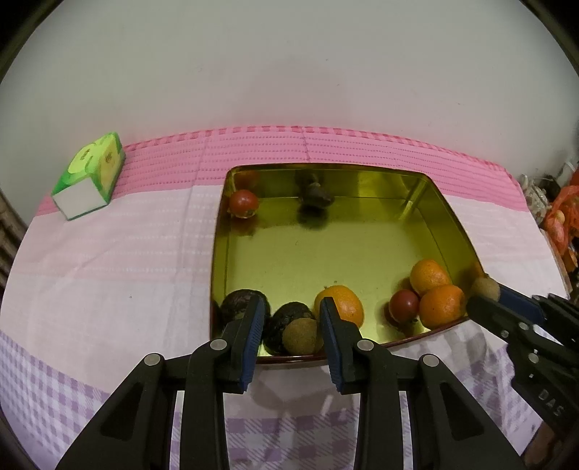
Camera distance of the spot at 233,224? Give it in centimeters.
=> 22.4 centimeters.
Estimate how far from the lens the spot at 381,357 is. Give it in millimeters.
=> 69 millimeters.
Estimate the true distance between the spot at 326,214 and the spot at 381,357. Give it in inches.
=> 7.3 inches.
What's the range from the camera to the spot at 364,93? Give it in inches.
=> 12.0 inches.
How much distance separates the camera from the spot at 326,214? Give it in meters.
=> 0.240 meters.
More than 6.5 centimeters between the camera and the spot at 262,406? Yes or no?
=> Yes.
